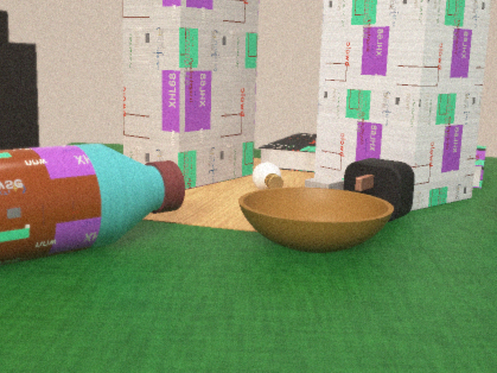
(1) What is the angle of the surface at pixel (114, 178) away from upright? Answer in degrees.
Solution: 29 deg
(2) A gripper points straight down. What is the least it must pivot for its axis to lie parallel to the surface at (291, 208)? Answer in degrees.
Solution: 40 deg
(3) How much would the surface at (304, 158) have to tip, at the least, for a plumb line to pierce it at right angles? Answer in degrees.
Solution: 88 deg
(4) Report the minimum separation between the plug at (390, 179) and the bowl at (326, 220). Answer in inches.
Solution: 0.4 inches
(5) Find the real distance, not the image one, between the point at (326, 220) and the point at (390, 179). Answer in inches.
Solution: 2.1 inches
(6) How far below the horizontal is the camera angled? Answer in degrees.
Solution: 11 deg
